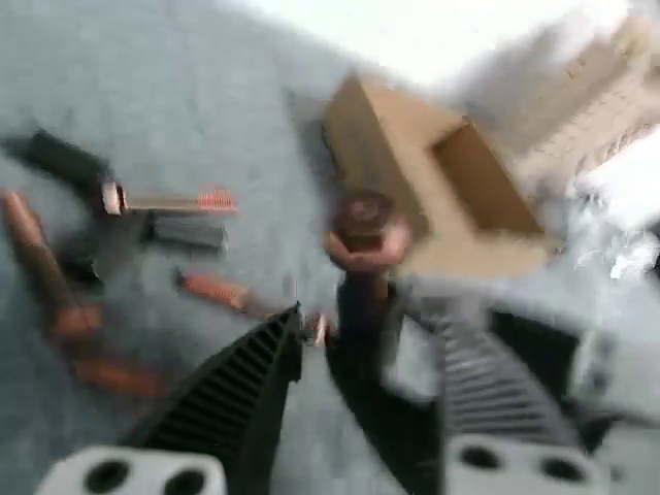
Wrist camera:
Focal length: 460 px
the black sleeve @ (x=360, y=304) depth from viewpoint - 12.0 centimetres.
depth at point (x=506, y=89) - 62.0 centimetres.
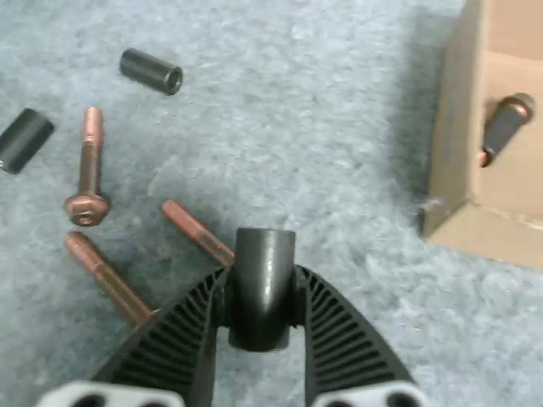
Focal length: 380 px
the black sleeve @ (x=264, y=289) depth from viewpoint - 11.8 centimetres.
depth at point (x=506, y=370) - 17.1 centimetres.
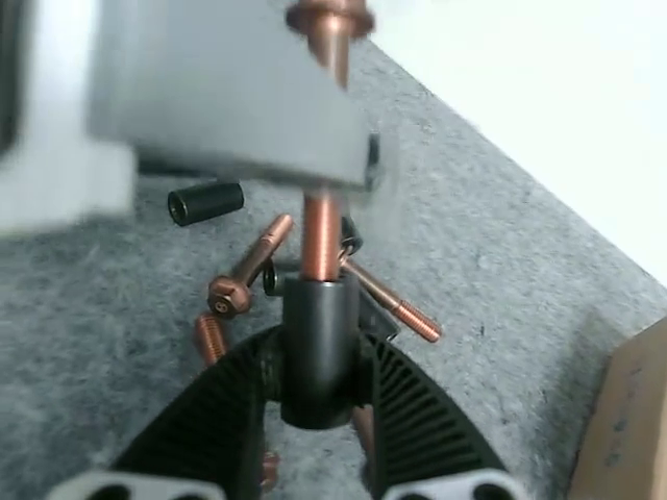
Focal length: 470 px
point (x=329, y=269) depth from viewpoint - 10.7 centimetres.
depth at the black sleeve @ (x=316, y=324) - 10.3 centimetres.
